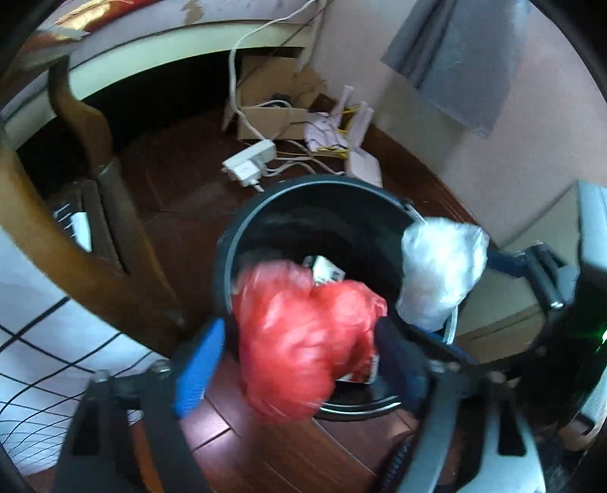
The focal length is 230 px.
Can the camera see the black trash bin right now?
Yes.
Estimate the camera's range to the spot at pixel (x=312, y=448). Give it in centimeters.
30.6 centimeters, roughly.
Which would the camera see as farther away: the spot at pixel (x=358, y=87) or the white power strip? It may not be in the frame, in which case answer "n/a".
That's the spot at pixel (x=358, y=87).
